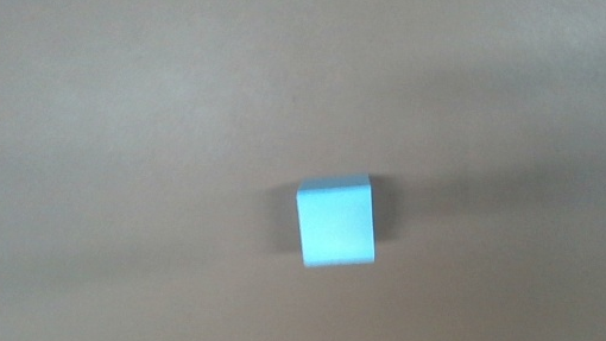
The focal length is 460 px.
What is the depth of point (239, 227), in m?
0.427
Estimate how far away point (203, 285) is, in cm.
44.4
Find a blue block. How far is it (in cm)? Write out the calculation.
Position in the image: (335, 220)
Edges: (299, 222), (372, 218)
Apparent size = √((372 - 299)² + (222 - 218)²) = 73 px
Real size ≈ 5.8 cm
Depth = focal length · real size / apparent size = 460 · 5.8 / 73 = 36.5 cm
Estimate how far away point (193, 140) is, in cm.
40.5
